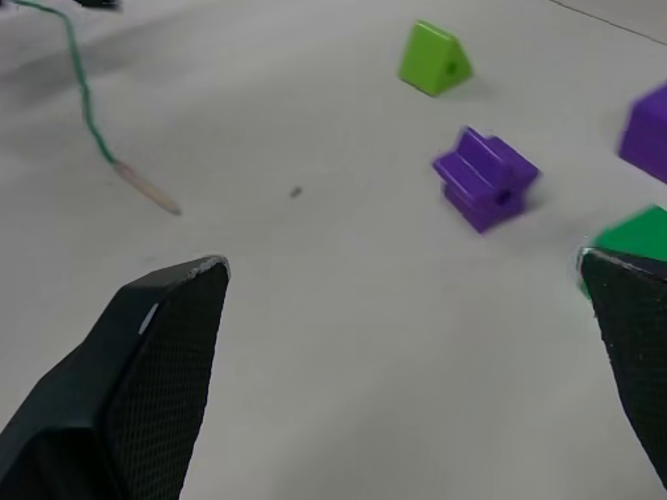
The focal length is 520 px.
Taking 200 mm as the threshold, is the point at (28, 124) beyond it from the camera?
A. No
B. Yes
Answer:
B
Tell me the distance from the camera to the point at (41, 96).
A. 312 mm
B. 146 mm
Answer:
A
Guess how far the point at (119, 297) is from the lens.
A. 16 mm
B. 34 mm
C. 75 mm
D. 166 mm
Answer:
C
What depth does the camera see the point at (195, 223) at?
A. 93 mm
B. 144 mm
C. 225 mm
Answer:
C
